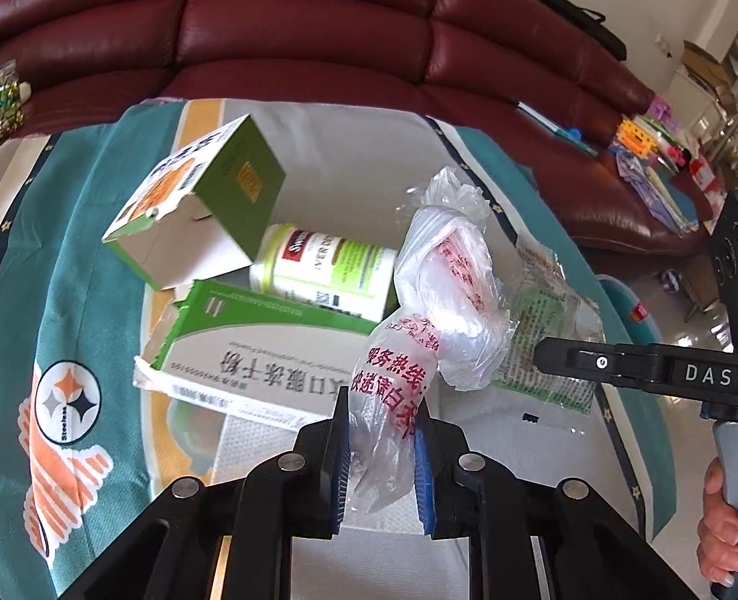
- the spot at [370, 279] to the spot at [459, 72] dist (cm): 101.2
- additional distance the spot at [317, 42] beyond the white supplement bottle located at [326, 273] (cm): 50.6
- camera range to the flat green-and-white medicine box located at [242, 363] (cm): 15.9
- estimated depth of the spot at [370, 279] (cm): 20.5
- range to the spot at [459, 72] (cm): 88.3
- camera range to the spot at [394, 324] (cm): 11.9
